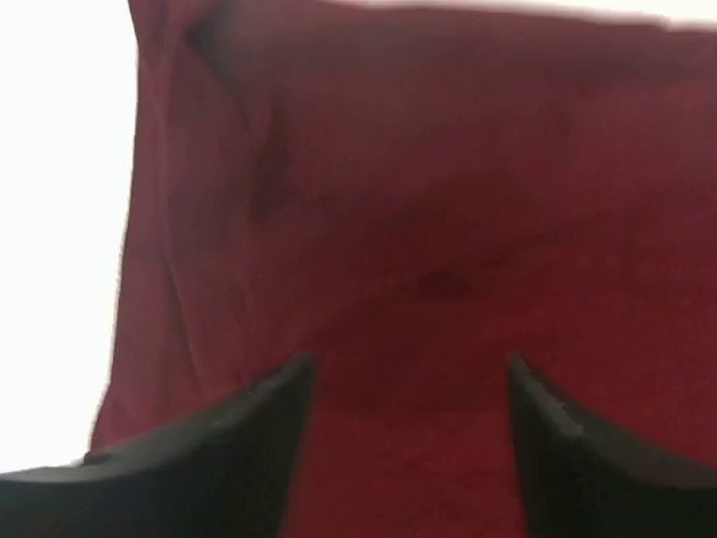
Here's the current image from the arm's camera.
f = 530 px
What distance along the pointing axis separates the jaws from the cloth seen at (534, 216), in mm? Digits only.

70

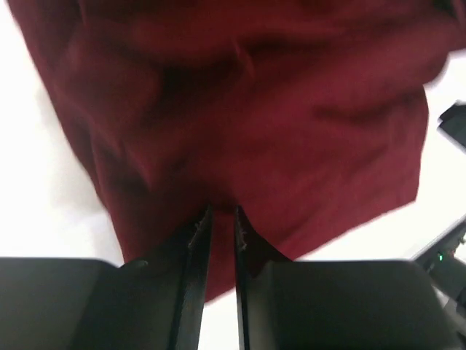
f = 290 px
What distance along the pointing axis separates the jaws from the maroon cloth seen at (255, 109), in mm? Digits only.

19

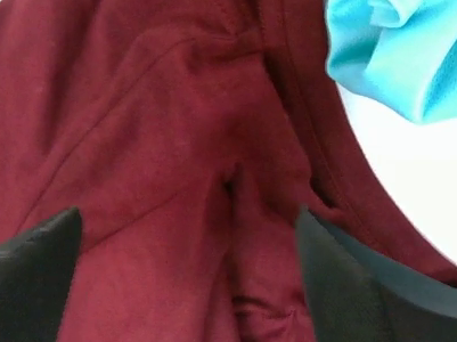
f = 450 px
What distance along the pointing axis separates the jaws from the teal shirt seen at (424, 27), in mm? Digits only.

29

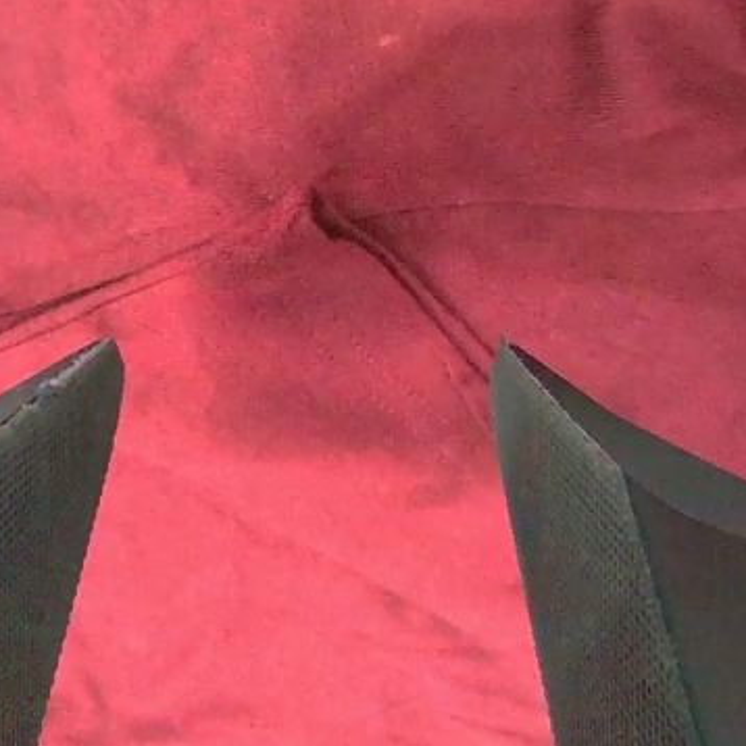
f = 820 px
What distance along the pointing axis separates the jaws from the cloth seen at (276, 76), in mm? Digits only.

49

